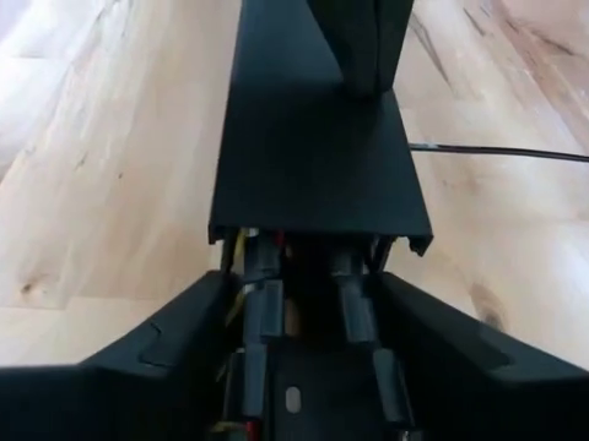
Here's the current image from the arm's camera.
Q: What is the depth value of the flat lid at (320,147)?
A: About 111mm from the camera.
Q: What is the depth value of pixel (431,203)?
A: About 163mm from the camera.
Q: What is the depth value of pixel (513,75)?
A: About 227mm from the camera.
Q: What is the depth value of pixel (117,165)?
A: About 161mm from the camera.
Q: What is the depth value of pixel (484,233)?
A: About 156mm from the camera.
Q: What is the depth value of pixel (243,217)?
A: About 95mm from the camera.
